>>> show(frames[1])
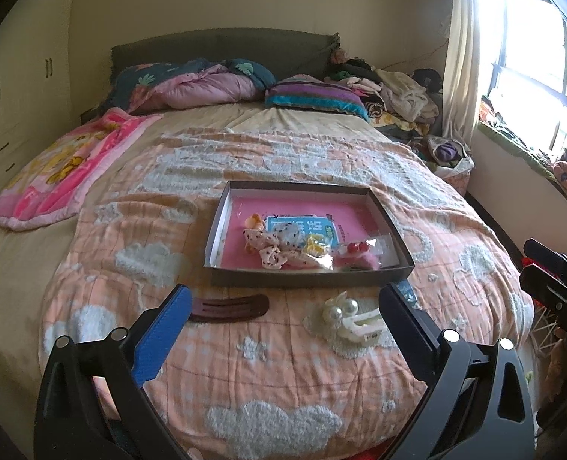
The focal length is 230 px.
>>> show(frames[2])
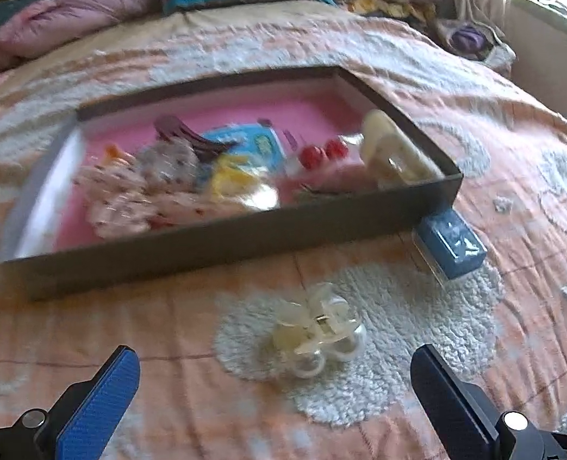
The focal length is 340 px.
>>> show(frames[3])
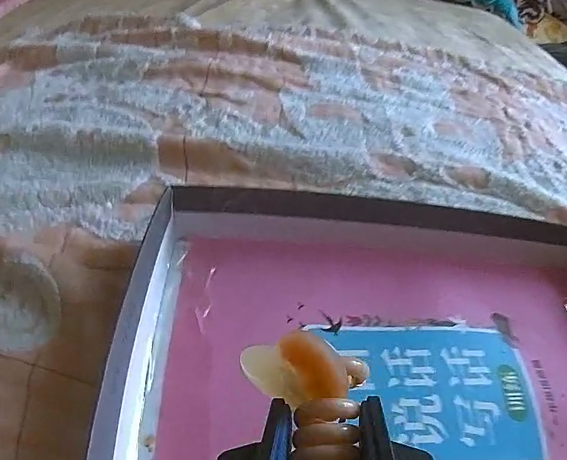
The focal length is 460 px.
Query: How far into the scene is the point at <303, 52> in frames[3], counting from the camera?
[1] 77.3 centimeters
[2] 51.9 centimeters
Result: [2] 51.9 centimeters
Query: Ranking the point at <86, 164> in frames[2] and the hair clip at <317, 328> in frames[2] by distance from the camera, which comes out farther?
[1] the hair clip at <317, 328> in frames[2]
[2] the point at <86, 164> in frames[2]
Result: [2] the point at <86, 164> in frames[2]
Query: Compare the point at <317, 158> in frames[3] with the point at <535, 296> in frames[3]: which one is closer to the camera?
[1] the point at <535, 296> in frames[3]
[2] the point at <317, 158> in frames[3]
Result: [1] the point at <535, 296> in frames[3]
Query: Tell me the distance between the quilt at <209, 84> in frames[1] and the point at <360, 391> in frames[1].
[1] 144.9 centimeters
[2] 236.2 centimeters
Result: [1] 144.9 centimeters
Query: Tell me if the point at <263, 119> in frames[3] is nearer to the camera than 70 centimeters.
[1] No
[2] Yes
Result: [2] Yes
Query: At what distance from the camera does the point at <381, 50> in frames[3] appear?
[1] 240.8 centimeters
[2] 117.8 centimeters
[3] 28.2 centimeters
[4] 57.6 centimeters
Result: [4] 57.6 centimeters
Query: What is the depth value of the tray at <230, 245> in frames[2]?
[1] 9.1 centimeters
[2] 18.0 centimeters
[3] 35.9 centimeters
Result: [2] 18.0 centimeters
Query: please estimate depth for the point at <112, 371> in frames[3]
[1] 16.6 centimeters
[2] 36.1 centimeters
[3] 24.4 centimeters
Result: [1] 16.6 centimeters
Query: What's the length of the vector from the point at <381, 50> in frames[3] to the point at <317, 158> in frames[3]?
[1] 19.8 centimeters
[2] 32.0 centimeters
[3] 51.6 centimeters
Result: [2] 32.0 centimeters
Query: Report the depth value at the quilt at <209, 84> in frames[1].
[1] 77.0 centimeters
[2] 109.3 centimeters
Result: [2] 109.3 centimeters
